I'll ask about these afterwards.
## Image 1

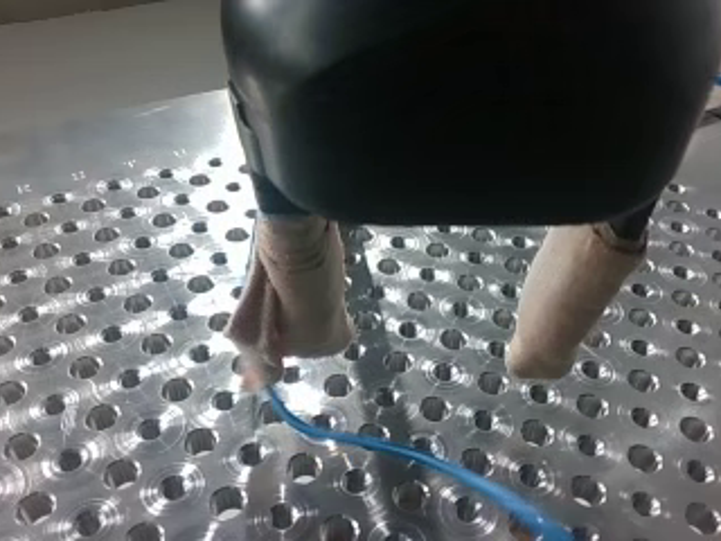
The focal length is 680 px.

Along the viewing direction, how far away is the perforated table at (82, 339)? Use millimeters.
Looks like 209 mm.

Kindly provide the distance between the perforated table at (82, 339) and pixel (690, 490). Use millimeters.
About 176 mm, straight-line.

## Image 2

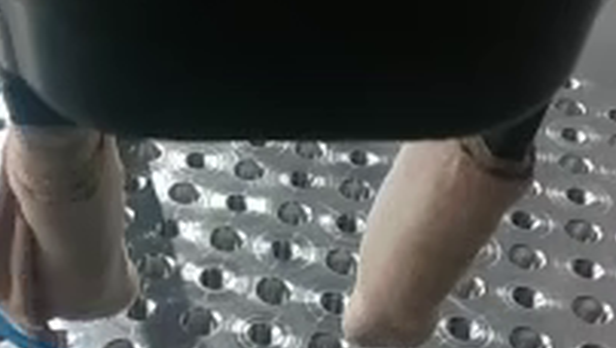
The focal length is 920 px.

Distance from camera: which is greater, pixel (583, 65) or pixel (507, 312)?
Pixel (583, 65) is further.

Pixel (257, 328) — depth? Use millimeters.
Looks like 203 mm.

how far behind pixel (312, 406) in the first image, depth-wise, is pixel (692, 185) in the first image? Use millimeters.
Roughly 91 mm.

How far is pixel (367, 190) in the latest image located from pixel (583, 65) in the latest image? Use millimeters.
It comes to 103 mm.

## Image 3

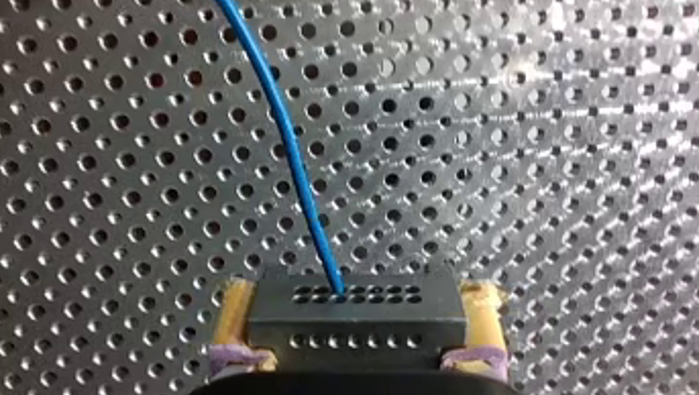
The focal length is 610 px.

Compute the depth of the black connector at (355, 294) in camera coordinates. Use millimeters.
Maybe 108 mm.

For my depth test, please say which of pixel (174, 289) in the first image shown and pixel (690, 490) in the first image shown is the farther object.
That would be pixel (174, 289) in the first image shown.

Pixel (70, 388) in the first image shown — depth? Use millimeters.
That's 194 mm.

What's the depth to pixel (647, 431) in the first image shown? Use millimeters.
The camera is 185 mm from pixel (647, 431) in the first image shown.

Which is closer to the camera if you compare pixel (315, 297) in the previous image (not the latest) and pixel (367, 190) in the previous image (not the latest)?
Pixel (315, 297) in the previous image (not the latest) is nearer.

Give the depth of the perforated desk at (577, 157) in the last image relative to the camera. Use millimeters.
Approximately 328 mm.

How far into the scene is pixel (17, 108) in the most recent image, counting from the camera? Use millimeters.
Approximately 310 mm.

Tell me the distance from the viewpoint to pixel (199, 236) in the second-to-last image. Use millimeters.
Pixel (199, 236) in the second-to-last image sits about 224 mm away.

